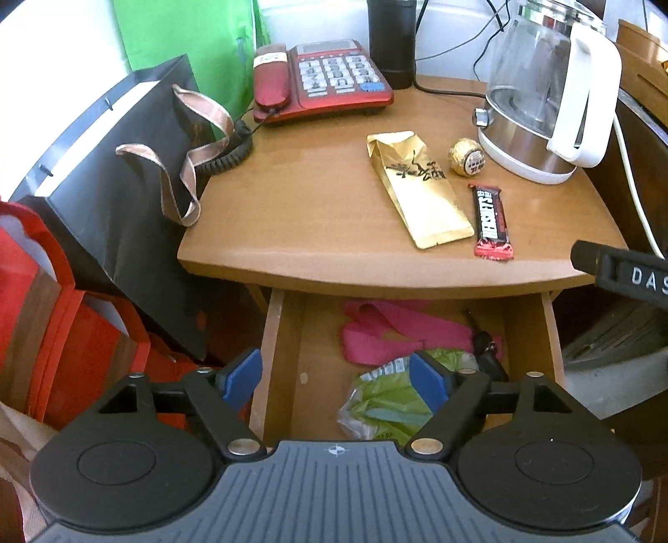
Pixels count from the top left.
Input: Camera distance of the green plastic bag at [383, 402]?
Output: The camera sees the green plastic bag at [383, 402] at a depth of 35.7 centimeters.
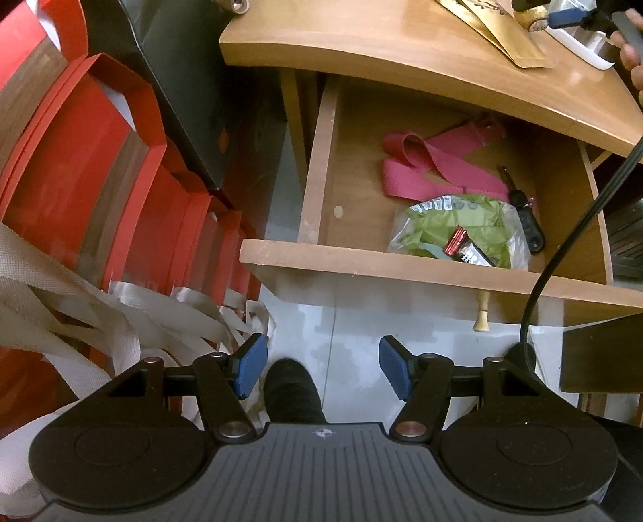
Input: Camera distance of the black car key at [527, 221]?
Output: The camera sees the black car key at [527, 221] at a depth of 29.7 centimeters.
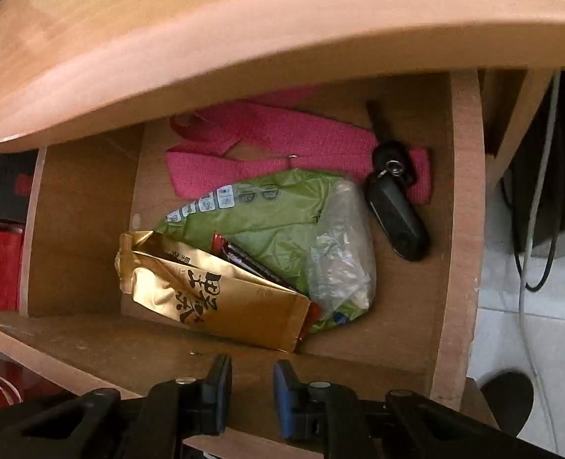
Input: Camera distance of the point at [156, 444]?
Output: The camera sees the point at [156, 444] at a depth of 5.6 centimeters.
